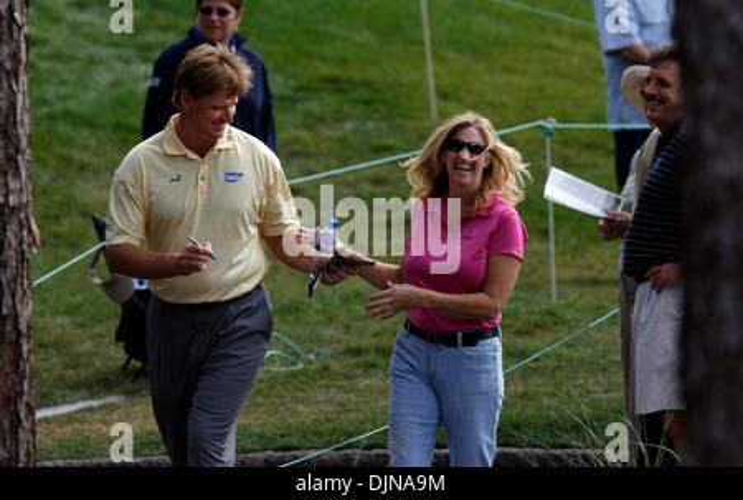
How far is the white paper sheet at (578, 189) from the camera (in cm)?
1062.5
